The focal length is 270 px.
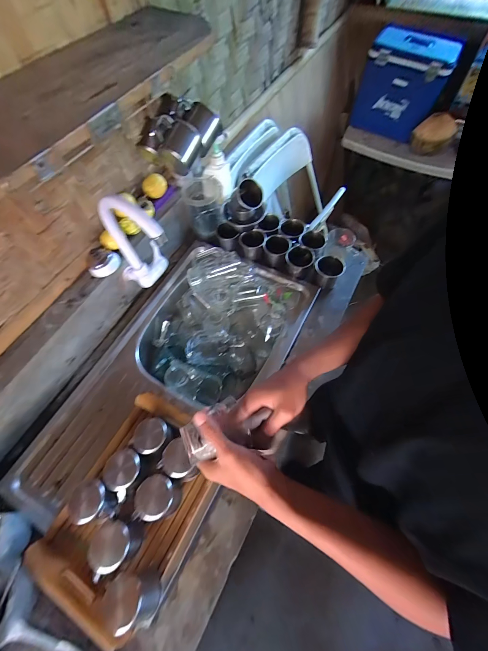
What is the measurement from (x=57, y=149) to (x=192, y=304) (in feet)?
1.499

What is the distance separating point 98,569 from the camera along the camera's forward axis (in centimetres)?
43.3

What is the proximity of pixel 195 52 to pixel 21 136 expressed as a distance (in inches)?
13.61

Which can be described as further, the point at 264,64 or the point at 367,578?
the point at 264,64

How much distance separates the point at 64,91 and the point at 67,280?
14.52 inches

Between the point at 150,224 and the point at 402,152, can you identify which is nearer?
the point at 150,224

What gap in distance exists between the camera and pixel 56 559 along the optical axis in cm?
47.5

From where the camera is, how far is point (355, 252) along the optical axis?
708 mm

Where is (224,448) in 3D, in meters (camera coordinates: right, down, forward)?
(-0.024, 0.150, 0.336)

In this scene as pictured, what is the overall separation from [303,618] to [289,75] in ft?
7.270

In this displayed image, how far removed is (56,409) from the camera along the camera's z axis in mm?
639

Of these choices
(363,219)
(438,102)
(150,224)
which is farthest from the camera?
(363,219)

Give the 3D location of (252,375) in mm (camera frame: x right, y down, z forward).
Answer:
(24, 136, 748)

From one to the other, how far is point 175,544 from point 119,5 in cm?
104.0

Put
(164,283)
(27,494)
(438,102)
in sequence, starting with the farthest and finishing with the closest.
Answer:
(438,102)
(164,283)
(27,494)

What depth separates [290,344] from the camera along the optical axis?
2.230 ft

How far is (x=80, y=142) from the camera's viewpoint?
0.395 m

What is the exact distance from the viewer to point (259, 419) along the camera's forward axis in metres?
0.382

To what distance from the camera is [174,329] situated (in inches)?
30.14

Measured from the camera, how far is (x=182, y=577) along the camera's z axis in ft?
1.618

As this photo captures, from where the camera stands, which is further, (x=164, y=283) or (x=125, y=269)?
(x=164, y=283)

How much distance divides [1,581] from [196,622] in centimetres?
32.0

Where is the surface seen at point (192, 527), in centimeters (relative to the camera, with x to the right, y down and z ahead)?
(-9.5, 37.5, 50.9)
